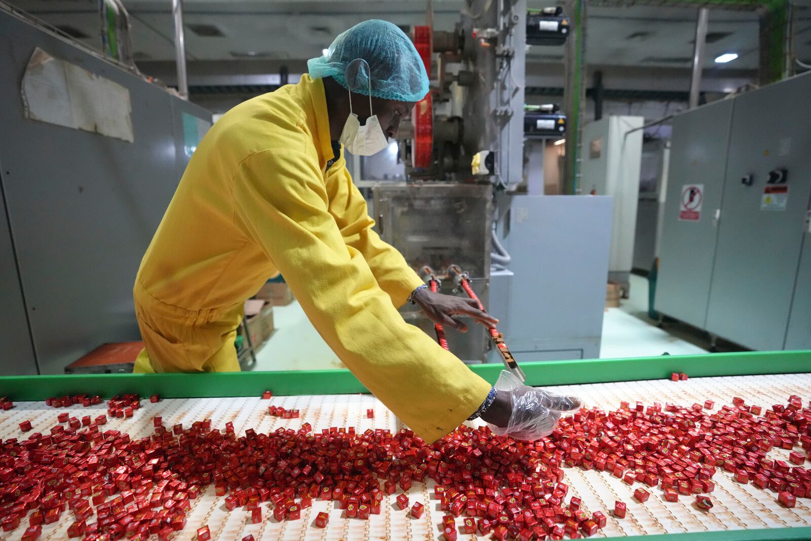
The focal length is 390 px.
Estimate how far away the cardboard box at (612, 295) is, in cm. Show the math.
Endpoints: (613, 283), (612, 307)
Physical span: about 34.8 cm
Span in pixels = sqrt((613 - 612)^2 + (307 - 283)^2) = 24 px
Distance = focal length * physical span / span in pixels = 390 * 34.8 / 24 = 565.5 cm
